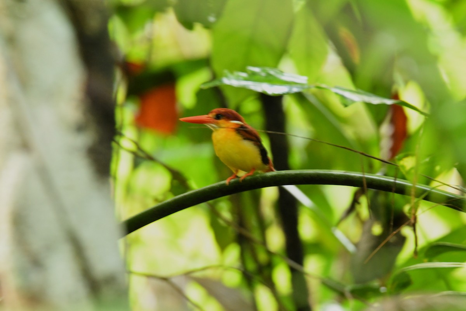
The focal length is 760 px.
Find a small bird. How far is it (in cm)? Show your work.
Position in the image: (235, 142)
Opposite edges: (209, 112), (263, 171)
Apparent size = sqrt((263 - 209)**2 + (171 - 112)**2) = 80 px
Real size ~ 5.9 cm
Depth = focal length * real size / apparent size = 760 * 5.9 / 80 = 56.0 cm
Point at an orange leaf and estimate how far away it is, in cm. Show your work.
Position in the image: (393, 131)
Opposite edges: (388, 159), (397, 94)
Apparent size = sqrt((397 - 388)**2 + (159 - 94)**2) = 66 px
Real size ~ 5.6 cm
Depth = focal length * real size / apparent size = 760 * 5.6 / 66 = 64.5 cm
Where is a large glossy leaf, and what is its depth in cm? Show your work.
Position in the image: (294, 84)
Opposite edges: (205, 83), (425, 112)
Apparent size = sqrt((425 - 205)**2 + (112 - 83)**2) = 222 px
Real size ~ 13.7 cm
Depth = focal length * real size / apparent size = 760 * 13.7 / 222 = 46.9 cm
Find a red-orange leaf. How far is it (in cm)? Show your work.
Position in the image: (398, 129)
Opposite edges: (396, 154), (399, 105)
Apparent size = sqrt((399 - 396)**2 + (154 - 105)**2) = 49 px
Real size ~ 4.1 cm
Depth = focal length * real size / apparent size = 760 * 4.1 / 49 = 63.6 cm
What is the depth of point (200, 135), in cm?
76.4
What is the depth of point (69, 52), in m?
0.47
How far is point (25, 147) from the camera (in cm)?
41.6
